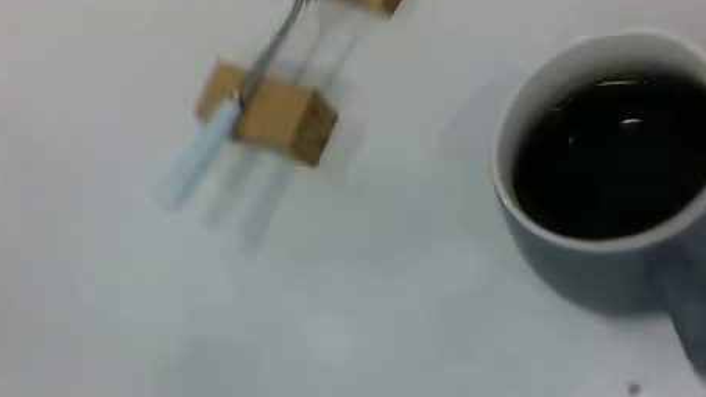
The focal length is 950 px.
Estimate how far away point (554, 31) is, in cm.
45.0
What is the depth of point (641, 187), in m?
0.386
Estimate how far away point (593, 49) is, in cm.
35.9
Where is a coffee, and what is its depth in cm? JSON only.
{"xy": [616, 158], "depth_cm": 39.0}
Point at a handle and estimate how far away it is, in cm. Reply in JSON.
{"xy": [183, 178], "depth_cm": 48.5}
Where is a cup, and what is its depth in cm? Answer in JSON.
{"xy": [660, 267], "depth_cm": 33.4}
